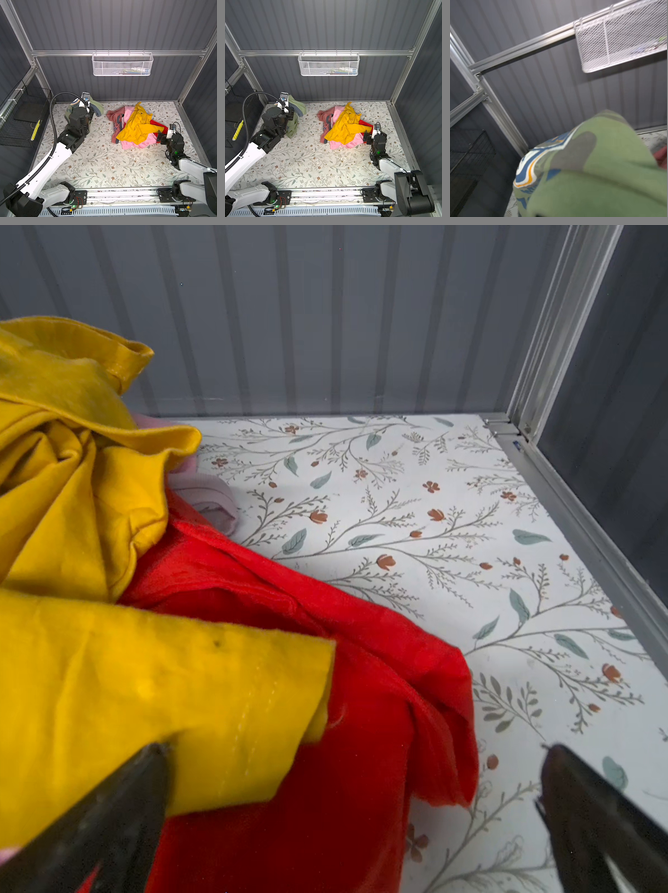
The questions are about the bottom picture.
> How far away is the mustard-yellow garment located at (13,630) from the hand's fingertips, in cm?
10.3 cm
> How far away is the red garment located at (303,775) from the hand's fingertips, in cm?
5.1 cm
